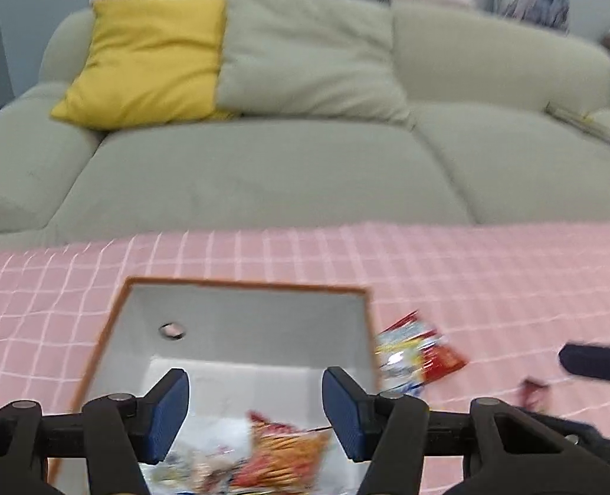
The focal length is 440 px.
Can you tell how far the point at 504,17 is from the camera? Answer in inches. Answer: roughly 48.1 in
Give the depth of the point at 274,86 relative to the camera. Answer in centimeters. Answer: roughly 88.9 cm
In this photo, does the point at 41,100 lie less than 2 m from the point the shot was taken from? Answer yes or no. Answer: yes
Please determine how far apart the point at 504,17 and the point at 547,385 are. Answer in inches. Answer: roughly 50.7 in
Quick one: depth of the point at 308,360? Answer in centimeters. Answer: roughly 42.3 cm
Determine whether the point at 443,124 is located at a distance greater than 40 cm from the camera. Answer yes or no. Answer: yes
